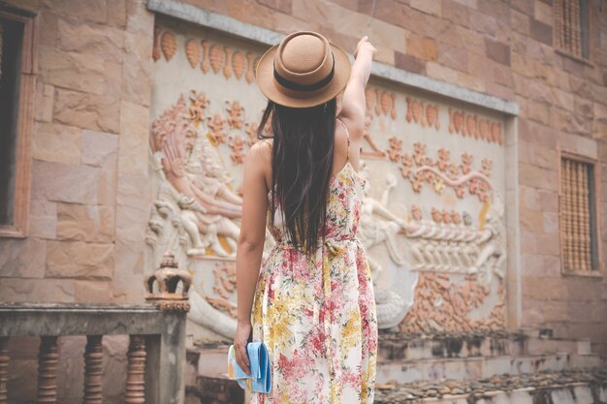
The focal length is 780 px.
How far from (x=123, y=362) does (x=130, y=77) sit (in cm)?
209

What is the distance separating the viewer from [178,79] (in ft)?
20.7

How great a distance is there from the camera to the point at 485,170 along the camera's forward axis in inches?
361

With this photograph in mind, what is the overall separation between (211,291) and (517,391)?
2.51 metres

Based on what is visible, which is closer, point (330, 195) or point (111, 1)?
point (330, 195)

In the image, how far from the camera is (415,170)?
8367 millimetres

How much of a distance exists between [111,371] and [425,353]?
2931 millimetres

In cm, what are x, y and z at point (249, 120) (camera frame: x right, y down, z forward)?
(-47, -71, 678)

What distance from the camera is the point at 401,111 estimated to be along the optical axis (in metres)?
8.30

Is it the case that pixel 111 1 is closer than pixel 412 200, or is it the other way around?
pixel 111 1

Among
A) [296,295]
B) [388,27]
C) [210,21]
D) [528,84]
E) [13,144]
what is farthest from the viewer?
[528,84]

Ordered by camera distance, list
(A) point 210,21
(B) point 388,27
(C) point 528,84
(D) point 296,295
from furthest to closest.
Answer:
(C) point 528,84 > (B) point 388,27 > (A) point 210,21 > (D) point 296,295

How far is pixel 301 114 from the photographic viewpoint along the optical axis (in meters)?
2.57

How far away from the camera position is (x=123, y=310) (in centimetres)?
422

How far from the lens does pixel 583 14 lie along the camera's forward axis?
10.8 meters

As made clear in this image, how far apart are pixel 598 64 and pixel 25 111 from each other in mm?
8251

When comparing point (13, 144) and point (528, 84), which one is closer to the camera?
point (13, 144)

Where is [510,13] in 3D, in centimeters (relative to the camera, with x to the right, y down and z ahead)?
(254, -232, 956)

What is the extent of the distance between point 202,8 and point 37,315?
330cm

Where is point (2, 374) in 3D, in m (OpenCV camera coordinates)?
(-1.42, 0.81, 3.68)

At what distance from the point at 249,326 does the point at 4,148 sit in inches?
132

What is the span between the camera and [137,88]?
231 inches

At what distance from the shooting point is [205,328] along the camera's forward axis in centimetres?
616
